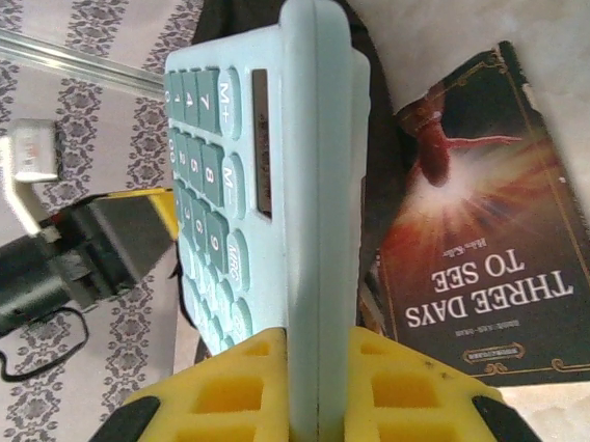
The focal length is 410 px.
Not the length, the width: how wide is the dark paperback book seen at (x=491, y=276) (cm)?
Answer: 14.7
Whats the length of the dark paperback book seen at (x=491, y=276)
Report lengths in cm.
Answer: 20.7
